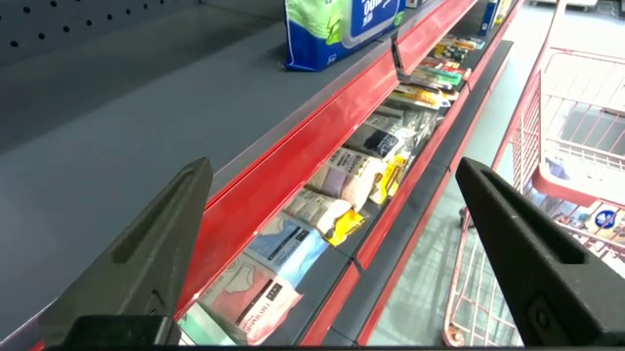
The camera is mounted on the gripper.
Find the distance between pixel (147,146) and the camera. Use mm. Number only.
223
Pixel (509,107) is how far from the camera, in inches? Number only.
77.2
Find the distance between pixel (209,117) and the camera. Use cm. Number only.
24.0
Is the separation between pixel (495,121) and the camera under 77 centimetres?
nope
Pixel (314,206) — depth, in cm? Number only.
68.2
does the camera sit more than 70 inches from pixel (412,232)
nope
